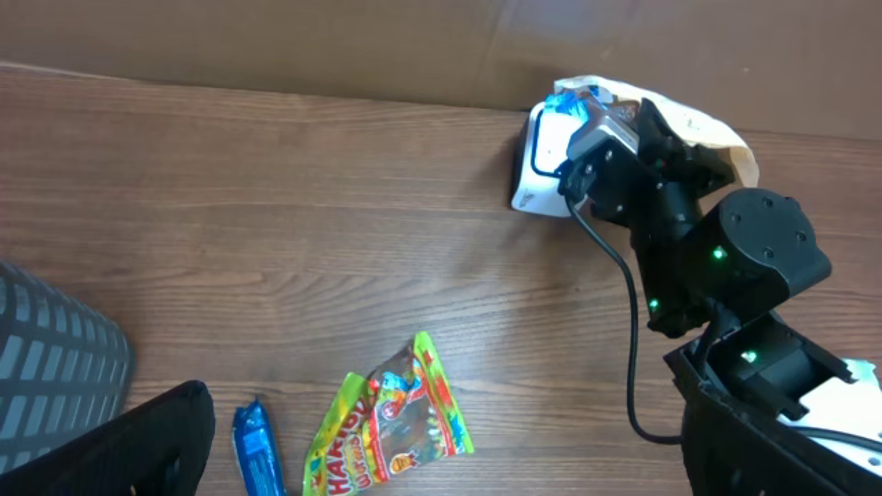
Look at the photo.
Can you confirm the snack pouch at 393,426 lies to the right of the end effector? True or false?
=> False.
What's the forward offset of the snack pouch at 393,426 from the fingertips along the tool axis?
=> Still 0.251 metres.
